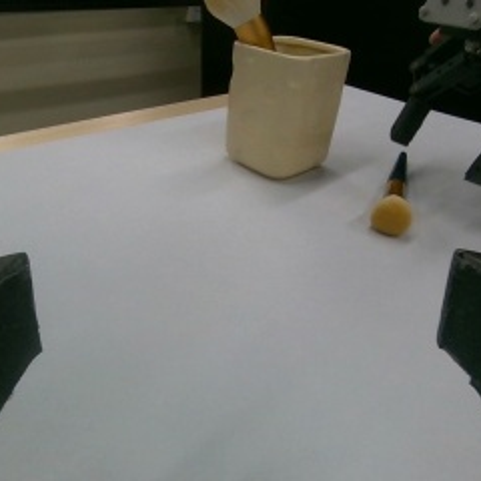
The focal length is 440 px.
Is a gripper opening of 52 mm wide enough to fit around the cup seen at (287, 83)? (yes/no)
no

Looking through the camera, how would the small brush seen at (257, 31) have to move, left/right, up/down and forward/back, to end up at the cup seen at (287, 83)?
right 22 mm, down 47 mm, back 11 mm

